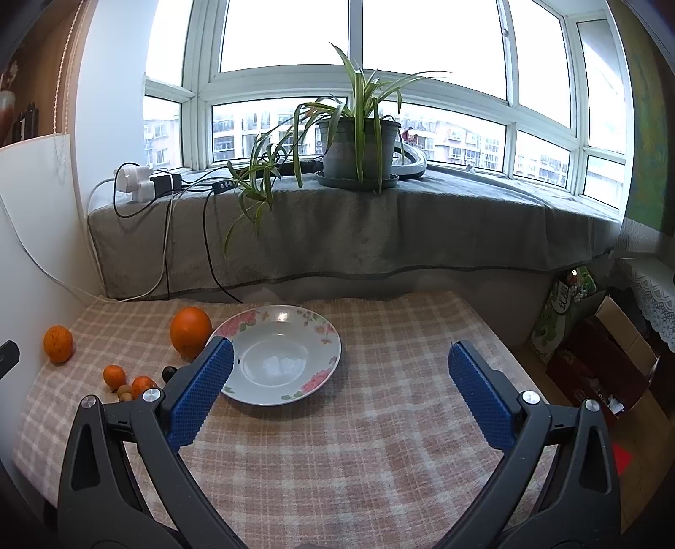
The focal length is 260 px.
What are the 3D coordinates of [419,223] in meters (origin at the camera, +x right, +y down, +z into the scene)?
(0.141, -0.076, 0.439)

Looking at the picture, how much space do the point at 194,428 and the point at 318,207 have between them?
1.248ft

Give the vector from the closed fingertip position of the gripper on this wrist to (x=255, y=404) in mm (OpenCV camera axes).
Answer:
(-88, 106, 102)

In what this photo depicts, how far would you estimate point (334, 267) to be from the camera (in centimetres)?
45.0

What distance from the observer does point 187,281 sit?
44.5cm

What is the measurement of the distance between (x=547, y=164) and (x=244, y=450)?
1948 mm

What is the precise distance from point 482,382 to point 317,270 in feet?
1.320

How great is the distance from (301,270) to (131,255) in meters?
0.363

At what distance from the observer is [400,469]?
189 millimetres

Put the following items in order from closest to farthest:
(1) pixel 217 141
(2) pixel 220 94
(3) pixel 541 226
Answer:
(3) pixel 541 226
(2) pixel 220 94
(1) pixel 217 141

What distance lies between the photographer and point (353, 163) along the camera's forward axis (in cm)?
39.4

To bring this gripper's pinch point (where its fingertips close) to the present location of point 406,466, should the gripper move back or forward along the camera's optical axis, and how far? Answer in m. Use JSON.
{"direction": "forward", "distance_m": 0.062}

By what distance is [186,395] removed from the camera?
0.066 m

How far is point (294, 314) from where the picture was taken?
1.249 feet

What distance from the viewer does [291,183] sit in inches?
17.44

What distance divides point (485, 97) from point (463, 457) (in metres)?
1.460

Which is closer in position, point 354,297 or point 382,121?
point 382,121

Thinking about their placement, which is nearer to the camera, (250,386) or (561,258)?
(250,386)

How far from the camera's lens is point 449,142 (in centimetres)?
113.9

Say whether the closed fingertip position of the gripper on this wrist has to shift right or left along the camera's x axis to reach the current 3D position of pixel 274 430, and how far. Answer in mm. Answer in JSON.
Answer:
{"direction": "left", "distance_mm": 71}

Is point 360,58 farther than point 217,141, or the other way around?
point 217,141

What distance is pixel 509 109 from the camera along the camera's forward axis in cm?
99.0

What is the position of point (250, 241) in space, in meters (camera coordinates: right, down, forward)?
(-0.152, -0.043, 0.427)

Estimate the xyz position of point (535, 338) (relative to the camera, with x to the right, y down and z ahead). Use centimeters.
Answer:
(60.4, 22.3, 60.8)

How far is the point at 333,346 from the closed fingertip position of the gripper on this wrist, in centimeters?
20.2

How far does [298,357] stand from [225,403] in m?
0.117

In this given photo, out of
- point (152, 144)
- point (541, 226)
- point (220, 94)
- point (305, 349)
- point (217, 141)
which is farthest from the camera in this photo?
point (217, 141)
